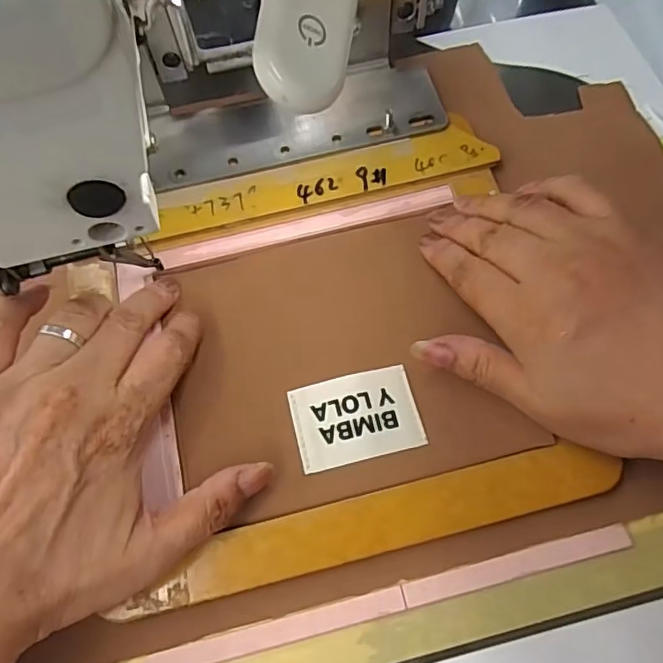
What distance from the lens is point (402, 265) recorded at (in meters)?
0.295

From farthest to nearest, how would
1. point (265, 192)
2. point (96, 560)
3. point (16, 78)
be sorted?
point (265, 192)
point (96, 560)
point (16, 78)

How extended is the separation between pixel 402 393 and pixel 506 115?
18.4 centimetres

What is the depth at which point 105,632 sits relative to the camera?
0.758 ft

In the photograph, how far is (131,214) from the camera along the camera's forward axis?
0.205 metres

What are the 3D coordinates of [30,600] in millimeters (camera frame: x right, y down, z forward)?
(-107, 96, 198)

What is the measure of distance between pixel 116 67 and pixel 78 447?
14.0cm

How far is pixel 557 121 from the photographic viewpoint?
0.331 metres

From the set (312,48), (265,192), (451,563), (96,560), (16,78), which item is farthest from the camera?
(265,192)

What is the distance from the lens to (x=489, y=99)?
33.6 centimetres

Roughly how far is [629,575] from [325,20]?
245 mm

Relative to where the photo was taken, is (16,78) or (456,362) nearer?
(16,78)

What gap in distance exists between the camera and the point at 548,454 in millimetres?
251

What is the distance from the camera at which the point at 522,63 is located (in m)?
0.350

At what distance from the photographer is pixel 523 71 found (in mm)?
347

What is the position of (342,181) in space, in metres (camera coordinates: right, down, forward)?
(0.006, -0.083, 0.308)

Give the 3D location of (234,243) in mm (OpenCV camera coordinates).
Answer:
(-53, -48, 302)

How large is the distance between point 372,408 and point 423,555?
2.69 inches

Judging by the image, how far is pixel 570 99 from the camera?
1.109 ft

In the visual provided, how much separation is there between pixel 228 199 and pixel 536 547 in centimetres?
23.0

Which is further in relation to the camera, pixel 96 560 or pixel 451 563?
pixel 451 563

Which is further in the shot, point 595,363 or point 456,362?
point 456,362

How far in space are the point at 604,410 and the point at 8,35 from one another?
227 mm
